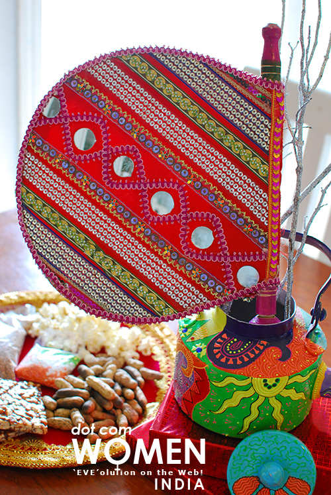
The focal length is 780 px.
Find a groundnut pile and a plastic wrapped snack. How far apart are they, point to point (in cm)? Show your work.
Groundnut pile: at (100, 397), depth ≈ 93.0 cm
Plastic wrapped snack: at (46, 365), depth ≈ 95.8 cm
Difference across the image ≈ 7.6 cm
Depth difference = 95.8 - 93.0 = 2.8 cm
Distance = sqrt(difference across the image^2 + depth difference^2) = sqrt(7.6^2 + 2.8^2) = 8.1 cm
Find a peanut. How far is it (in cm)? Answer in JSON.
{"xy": [71, 393], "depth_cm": 92.7}
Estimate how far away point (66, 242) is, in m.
0.74
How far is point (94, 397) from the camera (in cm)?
93.6
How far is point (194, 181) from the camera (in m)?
0.73
